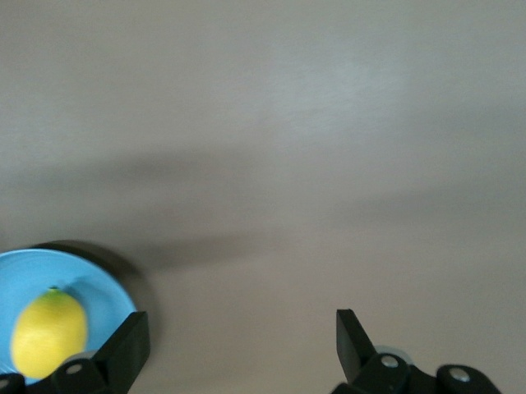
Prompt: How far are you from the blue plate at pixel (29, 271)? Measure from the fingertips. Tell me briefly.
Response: Around 12.1 inches to the blue plate.

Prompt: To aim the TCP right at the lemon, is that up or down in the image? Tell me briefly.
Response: Go down to aim at the lemon.

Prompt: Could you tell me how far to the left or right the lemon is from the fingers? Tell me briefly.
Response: Roughly 7.8 inches left.

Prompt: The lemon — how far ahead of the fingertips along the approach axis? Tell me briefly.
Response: I'd say 5.5 inches.

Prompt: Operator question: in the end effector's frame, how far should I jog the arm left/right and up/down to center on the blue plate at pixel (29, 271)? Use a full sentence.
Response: It's 9.6 inches left and 1.6 inches down in the gripper's frame.

